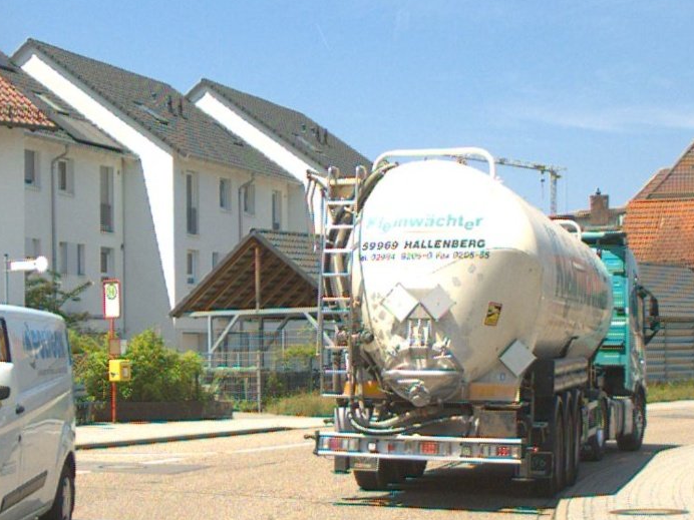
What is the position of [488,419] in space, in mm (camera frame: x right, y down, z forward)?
(1539, 1665, 17887)

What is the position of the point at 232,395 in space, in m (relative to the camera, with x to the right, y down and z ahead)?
(-3.07, 3.45, 43.10)

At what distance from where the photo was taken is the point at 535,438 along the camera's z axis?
63.9 feet

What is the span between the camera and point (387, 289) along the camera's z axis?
58.4ft

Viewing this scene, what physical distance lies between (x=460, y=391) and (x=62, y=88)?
4316 cm

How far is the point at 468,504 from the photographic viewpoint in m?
18.4

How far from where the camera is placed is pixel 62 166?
54847 mm

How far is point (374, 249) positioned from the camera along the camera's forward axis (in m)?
17.9

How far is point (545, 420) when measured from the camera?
19391 millimetres

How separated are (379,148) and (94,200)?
38.6 meters

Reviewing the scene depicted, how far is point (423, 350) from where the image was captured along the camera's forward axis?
17683mm

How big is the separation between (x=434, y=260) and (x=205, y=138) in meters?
45.9

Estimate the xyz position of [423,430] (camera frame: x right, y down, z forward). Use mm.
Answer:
(854, 1814, 18199)

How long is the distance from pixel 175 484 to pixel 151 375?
16.1m

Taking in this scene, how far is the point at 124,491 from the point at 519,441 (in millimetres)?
4683

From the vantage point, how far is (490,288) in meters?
17.8

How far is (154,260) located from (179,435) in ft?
87.6

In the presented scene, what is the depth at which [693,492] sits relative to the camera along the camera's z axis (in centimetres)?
1865
